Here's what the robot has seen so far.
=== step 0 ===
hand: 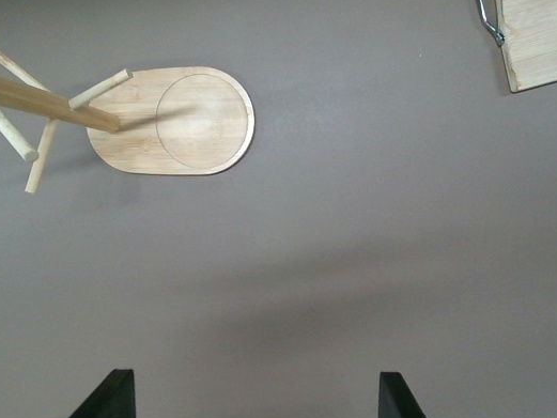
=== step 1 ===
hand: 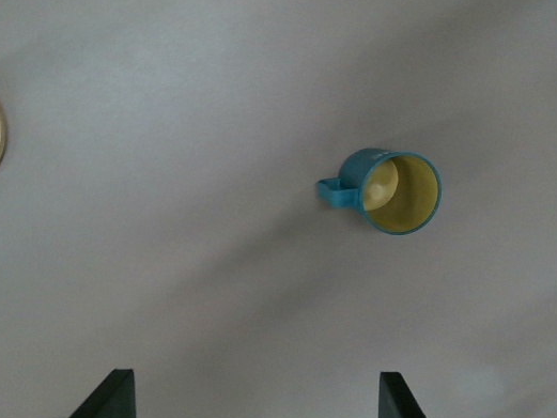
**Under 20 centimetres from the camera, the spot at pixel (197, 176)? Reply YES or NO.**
NO

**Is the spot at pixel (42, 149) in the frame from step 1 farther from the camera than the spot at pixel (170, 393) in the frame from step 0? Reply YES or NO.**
NO

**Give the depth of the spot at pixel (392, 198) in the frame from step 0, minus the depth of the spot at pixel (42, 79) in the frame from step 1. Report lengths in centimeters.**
12.2

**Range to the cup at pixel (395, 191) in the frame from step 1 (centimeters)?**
47.1

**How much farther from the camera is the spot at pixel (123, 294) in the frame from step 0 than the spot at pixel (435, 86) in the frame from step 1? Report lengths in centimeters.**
9.2

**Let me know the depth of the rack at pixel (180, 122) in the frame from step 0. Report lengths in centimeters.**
53.3

